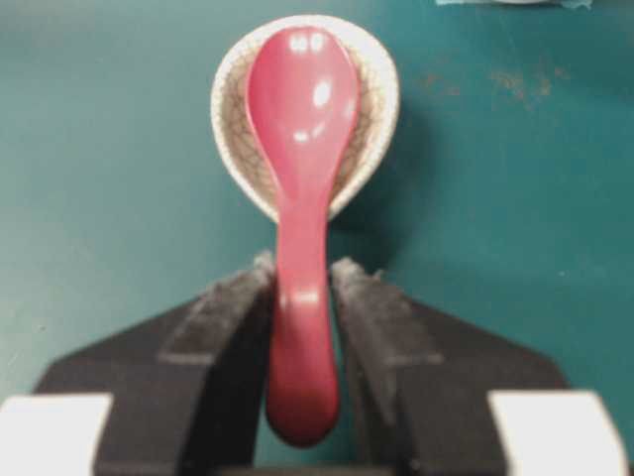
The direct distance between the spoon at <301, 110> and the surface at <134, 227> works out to 74 mm.
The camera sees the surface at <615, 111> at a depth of 246 mm.
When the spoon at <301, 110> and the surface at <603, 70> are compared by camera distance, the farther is the surface at <603, 70>.
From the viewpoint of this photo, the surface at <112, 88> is 269 mm away.
